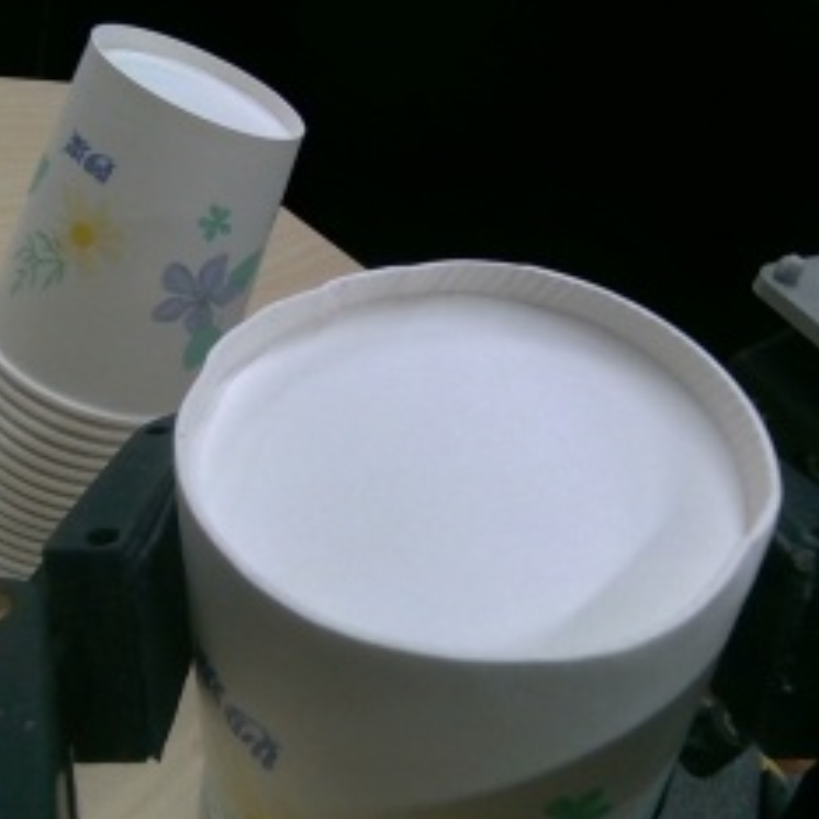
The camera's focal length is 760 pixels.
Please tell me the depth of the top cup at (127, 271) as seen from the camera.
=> 7 in
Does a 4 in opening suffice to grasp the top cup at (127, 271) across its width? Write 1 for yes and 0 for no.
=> 1
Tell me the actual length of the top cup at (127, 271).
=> 4 in
